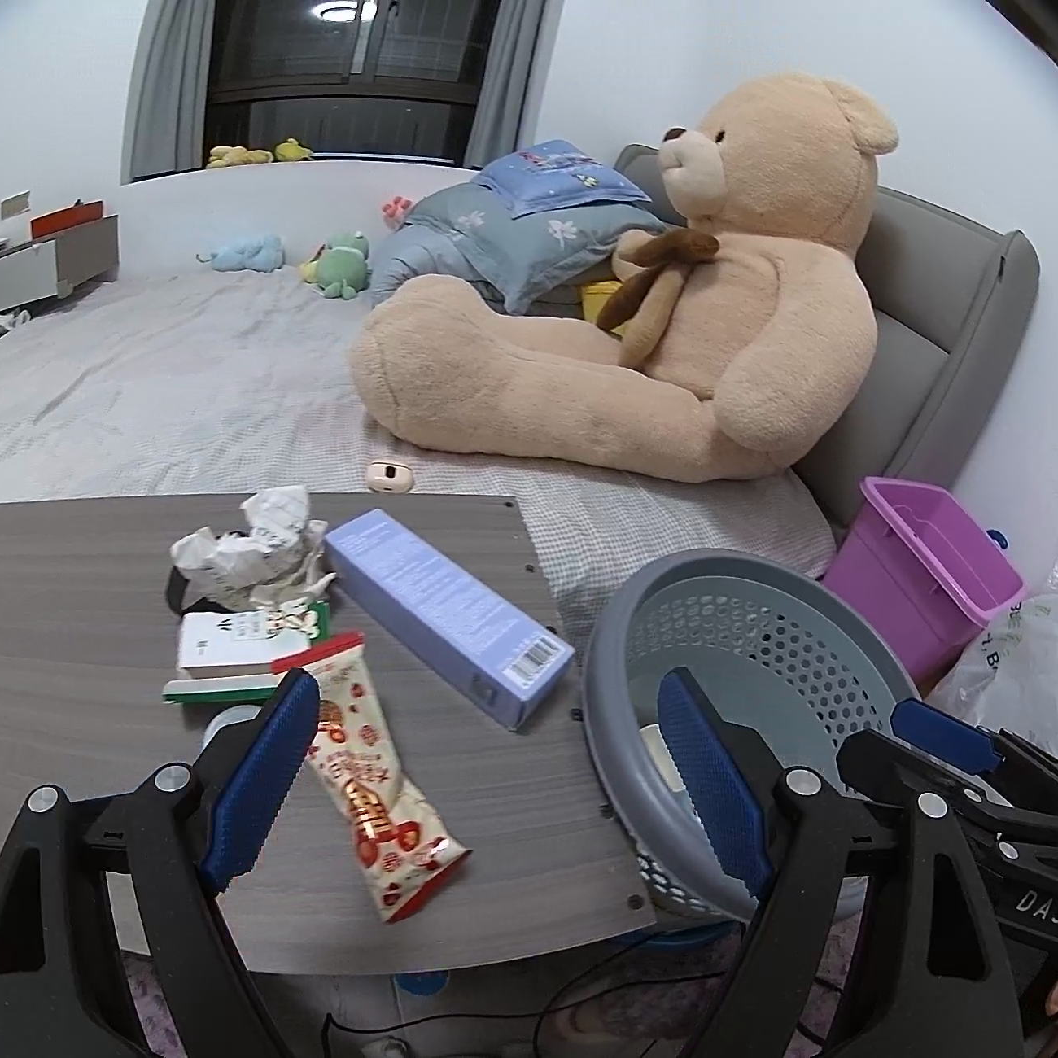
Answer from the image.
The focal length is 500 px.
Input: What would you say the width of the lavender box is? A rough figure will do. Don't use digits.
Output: Fifty-three millimetres
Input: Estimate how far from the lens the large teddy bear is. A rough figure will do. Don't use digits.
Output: Six hundred seventy-six millimetres
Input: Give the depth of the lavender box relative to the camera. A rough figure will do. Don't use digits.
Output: Two hundred fifty-two millimetres
